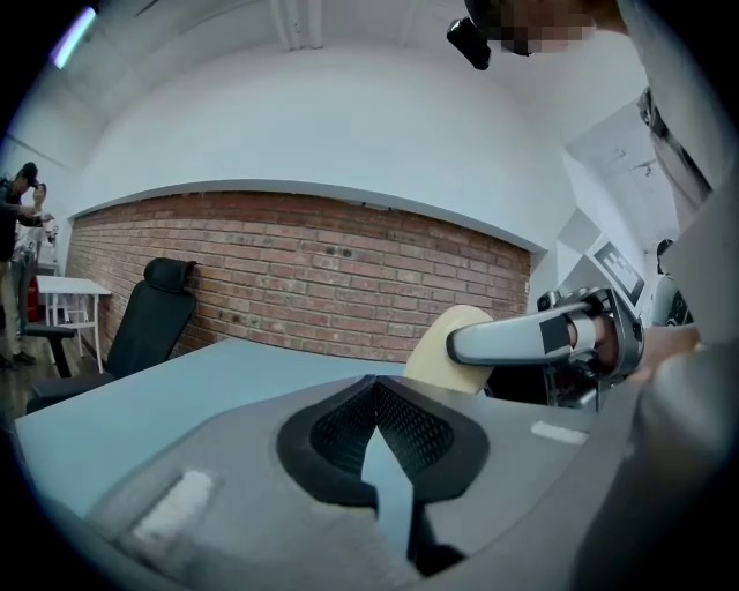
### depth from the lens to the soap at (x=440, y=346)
113 mm

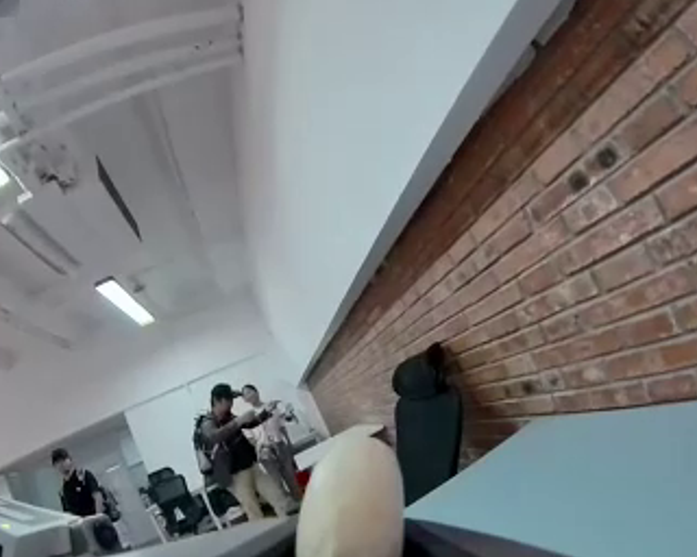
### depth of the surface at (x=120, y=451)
3946 mm

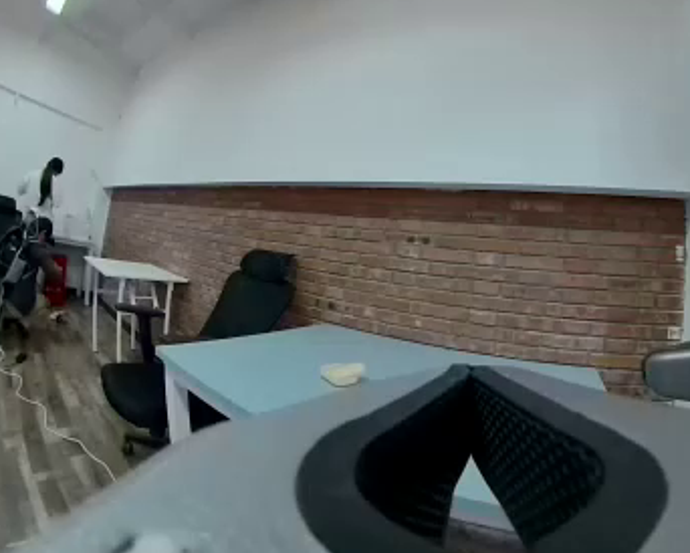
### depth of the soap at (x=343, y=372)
832 mm

